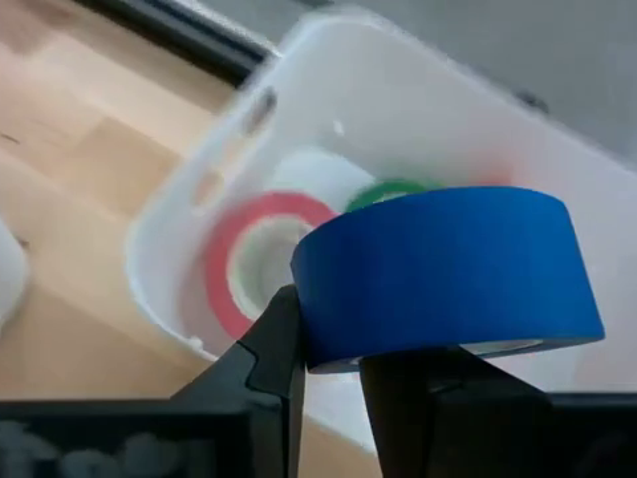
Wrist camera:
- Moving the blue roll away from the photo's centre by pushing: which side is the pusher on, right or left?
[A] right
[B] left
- B
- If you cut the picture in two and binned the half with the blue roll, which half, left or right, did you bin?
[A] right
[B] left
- A
